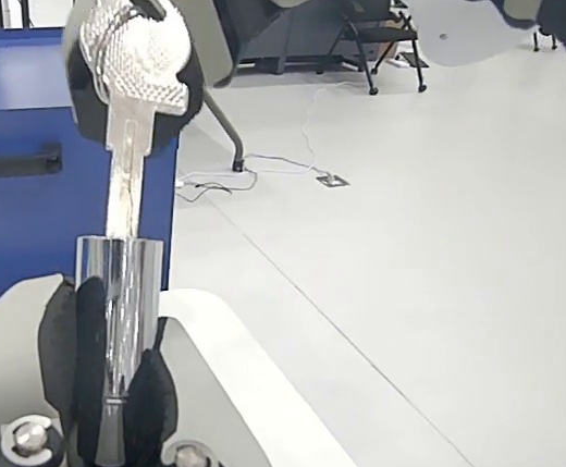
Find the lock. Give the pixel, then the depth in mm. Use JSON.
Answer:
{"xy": [123, 312], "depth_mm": 109}

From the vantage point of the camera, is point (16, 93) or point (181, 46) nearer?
point (181, 46)

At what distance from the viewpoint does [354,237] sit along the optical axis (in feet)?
7.450

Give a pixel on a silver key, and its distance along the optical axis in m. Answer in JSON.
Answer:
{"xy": [135, 65], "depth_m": 0.122}

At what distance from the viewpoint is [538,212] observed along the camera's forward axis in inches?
107.82

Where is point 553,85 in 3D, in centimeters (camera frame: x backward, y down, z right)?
(-522.1, -116.2, 212.6)

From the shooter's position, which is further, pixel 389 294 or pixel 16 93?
pixel 389 294

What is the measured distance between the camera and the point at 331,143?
10.763 feet

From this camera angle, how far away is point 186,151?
9.573 feet

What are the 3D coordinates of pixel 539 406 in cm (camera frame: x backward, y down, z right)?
(-154.7, 45.9, 66.6)

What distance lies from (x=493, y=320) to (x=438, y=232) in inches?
23.60

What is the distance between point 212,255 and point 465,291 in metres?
0.869

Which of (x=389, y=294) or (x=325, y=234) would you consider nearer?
(x=389, y=294)

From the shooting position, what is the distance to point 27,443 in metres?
0.076

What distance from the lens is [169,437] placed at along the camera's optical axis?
0.090 meters

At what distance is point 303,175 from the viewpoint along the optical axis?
2.794 meters

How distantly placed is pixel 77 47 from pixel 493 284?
212.9 centimetres

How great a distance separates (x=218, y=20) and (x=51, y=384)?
0.418ft

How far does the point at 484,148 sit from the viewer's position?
137.54 inches
